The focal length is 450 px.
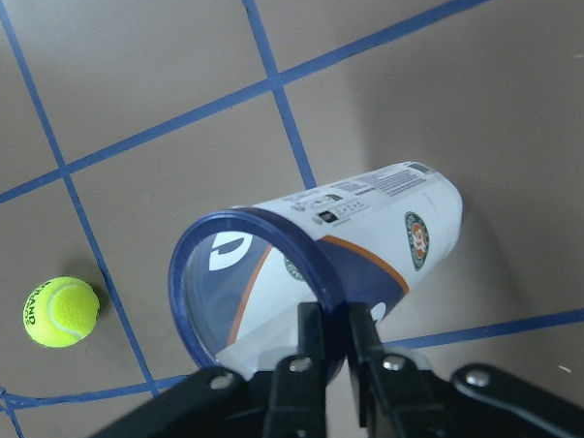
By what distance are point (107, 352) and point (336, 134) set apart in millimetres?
341

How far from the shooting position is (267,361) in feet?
0.478

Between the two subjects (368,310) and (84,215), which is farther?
(84,215)

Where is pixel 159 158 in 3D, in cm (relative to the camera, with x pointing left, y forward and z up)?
(11.9, 41.1, 5.5)

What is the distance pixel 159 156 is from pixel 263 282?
0.795 ft

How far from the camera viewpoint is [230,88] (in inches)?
14.68

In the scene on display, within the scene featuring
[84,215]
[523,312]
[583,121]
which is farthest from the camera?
[84,215]

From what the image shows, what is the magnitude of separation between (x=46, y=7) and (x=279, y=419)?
17.94 inches

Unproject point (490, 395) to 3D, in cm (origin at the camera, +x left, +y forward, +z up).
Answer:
(-4.3, 9.8, -3.9)

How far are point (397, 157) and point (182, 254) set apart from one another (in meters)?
0.207

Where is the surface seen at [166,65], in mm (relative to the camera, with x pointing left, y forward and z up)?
(107, 387, 130)

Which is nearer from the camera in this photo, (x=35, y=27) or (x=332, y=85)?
(x=332, y=85)

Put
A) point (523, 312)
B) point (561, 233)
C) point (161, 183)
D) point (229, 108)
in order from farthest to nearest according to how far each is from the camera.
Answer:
point (161, 183) → point (229, 108) → point (523, 312) → point (561, 233)

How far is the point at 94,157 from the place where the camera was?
434mm

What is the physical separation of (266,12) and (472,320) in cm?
28.7

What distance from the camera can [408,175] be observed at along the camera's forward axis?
270mm

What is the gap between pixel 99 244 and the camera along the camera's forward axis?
1.503 feet

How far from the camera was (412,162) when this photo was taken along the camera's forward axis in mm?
322

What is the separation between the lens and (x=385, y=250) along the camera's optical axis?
0.188m

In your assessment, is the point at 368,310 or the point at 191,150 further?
the point at 191,150

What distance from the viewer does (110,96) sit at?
412 millimetres

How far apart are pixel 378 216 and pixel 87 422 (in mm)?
492

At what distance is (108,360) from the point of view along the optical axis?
1.617 ft
